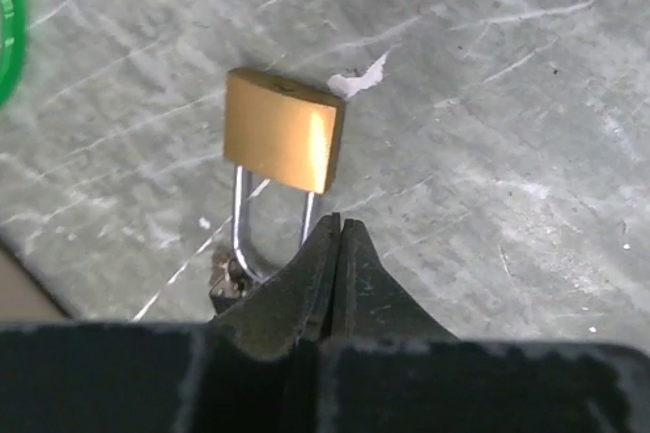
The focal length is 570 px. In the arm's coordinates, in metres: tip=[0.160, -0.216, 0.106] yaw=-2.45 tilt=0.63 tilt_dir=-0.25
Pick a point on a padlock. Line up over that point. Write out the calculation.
Padlock: pixel (283, 117)
Spot straight below the gripper: (453, 120)
Gap right in the picture ~ -0.073 m
Gap up in the picture ~ -0.003 m
Picture right, in the arm's axes = (cos(yaw), sin(yaw)) = (cos(-2.45), sin(-2.45)) = (-0.770, -0.638)
Picture up, in the arm's axes = (-sin(yaw), cos(yaw)) = (0.638, -0.770)
Move = gap right * picture right + gap up * picture up = -0.073 * (-0.770, -0.638) + (-0.003) * (0.638, -0.770) = (0.054, 0.049) m
New position = tip + move = (0.160, -0.216) + (0.054, 0.049) = (0.214, -0.167) m
Length of the move = sqrt(0.054**2 + 0.049**2) = 0.073 m
Lined up to begin with (within 0.02 m)? 0.073 >= 0.02, so no
